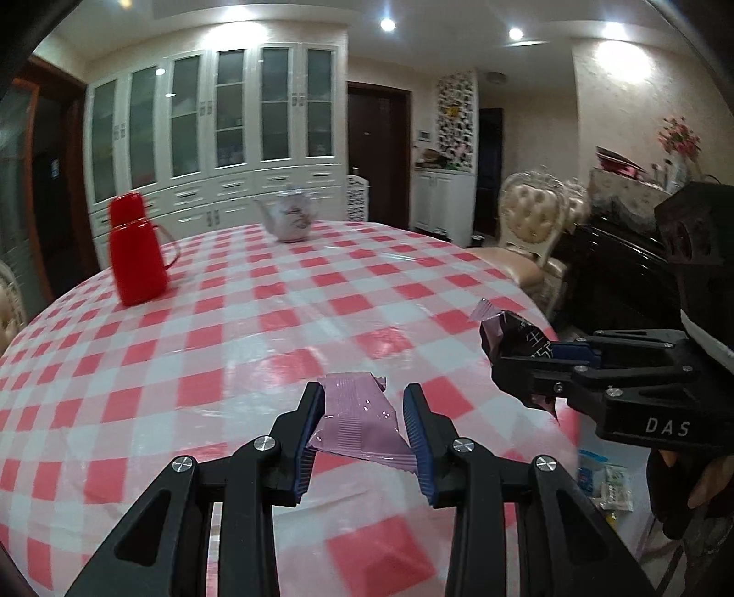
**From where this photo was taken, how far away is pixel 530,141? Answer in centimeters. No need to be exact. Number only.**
280

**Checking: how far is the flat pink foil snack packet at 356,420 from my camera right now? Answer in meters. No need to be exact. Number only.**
0.10

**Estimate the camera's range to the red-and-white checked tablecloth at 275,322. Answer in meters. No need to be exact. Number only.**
0.39

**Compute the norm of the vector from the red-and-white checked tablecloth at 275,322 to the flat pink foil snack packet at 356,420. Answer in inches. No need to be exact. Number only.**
13

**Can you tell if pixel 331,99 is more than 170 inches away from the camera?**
no

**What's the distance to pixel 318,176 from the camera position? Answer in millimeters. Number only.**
2217

